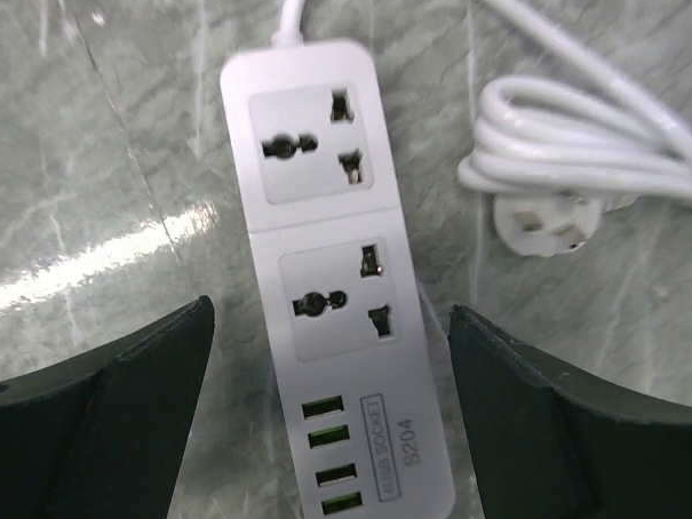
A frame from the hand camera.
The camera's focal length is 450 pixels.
Operator: Quick one: depth of the white power strip @ 333,280?
Robot: ~13.9 cm
Operator: How far is point 295,429 from me, looking through this camera?
Robot: ~13.7 cm
Operator: Let me know the depth of point 485,409.
Robot: ~11.0 cm
Operator: Check whether the distance from the camera to point 88,212 exceeds 30 cm.
Robot: Nope
Operator: Where along the depth axis is point 480,201, counting from the camera?
Robot: ~17.7 cm
